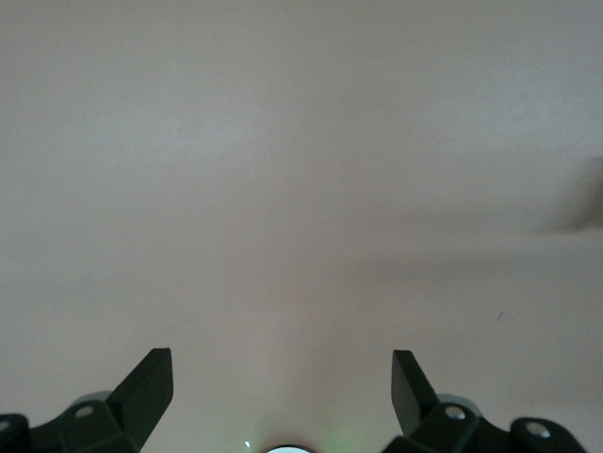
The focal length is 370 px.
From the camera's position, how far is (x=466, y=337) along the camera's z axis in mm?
649

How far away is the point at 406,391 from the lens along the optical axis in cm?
12.4

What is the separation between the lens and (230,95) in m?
0.594

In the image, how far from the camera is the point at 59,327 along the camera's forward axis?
2.190 ft

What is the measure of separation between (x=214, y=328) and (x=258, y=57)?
1.504 feet

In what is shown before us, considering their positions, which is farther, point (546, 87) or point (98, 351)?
point (98, 351)

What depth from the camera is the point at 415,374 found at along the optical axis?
5.01 inches

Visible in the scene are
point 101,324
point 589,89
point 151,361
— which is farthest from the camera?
point 101,324

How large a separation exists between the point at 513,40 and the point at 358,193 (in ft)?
1.085

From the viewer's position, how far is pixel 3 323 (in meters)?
0.669

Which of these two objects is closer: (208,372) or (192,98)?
(192,98)

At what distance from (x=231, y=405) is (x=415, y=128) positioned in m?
0.584

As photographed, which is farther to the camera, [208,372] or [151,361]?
[208,372]

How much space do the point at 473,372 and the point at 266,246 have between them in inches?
17.08

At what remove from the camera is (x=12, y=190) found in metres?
0.629

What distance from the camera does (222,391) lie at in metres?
0.679

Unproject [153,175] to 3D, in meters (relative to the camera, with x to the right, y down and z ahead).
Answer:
(-0.244, -0.084, 0.618)

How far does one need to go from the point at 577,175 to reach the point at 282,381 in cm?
60.9

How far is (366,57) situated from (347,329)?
1.473ft

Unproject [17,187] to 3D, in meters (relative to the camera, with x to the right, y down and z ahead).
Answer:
(-0.477, -0.066, 0.628)

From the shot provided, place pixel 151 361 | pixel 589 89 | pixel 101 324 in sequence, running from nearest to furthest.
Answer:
pixel 151 361, pixel 589 89, pixel 101 324

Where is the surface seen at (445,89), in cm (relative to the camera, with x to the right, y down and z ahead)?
(22.6, -21.6, 58.3)

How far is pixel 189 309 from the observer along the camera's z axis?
65.5cm
